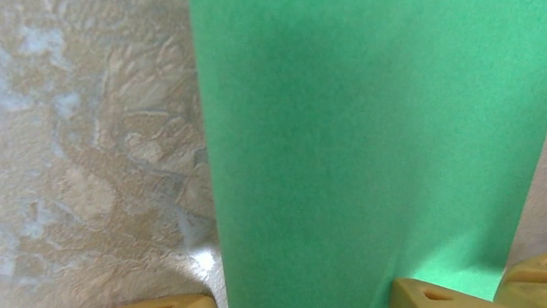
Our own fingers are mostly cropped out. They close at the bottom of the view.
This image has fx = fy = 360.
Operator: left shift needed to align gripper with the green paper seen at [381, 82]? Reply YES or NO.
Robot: NO
